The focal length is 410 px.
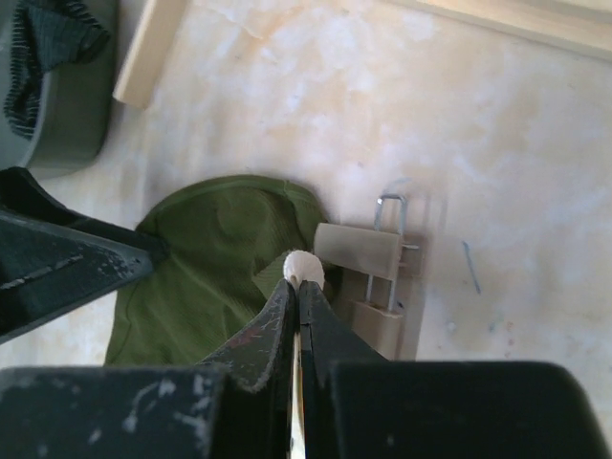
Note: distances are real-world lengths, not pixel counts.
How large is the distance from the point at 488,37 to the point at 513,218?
8.3 centimetres

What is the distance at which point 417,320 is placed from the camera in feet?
0.64

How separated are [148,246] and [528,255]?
0.779 feet

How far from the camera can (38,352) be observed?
454 mm

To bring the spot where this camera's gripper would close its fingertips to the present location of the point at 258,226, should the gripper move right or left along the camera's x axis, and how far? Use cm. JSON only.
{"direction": "left", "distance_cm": 2.8}

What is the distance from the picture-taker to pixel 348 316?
0.683ft

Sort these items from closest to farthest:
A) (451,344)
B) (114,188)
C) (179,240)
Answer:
(451,344) < (179,240) < (114,188)

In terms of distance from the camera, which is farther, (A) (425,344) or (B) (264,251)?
(B) (264,251)

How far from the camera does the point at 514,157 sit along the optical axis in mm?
175

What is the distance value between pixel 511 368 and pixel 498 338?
6.22 inches

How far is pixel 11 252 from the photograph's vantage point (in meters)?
0.20

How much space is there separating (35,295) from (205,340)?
103 millimetres

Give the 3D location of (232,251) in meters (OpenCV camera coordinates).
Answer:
(-0.047, 0.015, 0.269)

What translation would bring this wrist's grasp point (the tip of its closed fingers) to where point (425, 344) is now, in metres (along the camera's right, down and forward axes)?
(0.058, 0.033, 0.045)

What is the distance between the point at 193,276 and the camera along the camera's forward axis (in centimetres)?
27.9

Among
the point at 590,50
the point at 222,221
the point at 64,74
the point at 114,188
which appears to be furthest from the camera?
the point at 114,188

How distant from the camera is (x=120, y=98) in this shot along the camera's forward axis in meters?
0.34

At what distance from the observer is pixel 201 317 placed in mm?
278

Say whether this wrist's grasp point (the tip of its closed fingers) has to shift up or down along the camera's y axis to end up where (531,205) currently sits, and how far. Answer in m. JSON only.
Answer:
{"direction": "up", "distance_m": 0.032}

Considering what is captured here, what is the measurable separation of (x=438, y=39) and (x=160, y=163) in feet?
0.76

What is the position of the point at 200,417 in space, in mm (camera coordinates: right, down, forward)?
(-8, 14, 32)

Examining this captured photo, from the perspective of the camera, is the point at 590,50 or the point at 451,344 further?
the point at 451,344

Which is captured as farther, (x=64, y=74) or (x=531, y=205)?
(x=64, y=74)

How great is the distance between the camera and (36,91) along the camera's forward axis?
34.9cm

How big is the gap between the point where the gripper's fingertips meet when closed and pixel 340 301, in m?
0.07

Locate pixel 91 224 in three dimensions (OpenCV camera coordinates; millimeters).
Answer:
(-155, -4, 300)

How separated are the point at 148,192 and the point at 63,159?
0.314 feet
